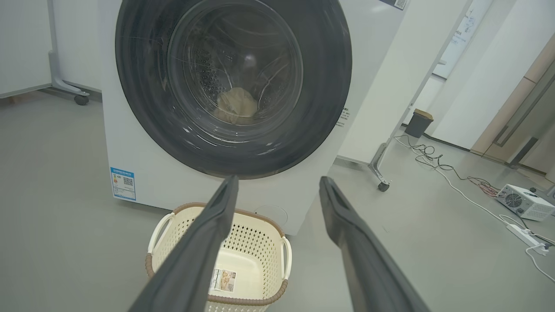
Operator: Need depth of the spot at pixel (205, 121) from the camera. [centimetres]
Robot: ~51.2cm
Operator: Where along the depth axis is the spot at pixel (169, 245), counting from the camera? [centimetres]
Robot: ~47.9cm
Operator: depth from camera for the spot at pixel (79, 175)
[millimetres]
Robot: ~665mm
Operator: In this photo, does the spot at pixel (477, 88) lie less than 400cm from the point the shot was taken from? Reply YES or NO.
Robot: YES
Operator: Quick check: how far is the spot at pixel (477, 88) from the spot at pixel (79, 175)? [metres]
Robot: ~3.971m
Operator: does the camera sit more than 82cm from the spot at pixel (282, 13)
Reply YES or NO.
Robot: NO
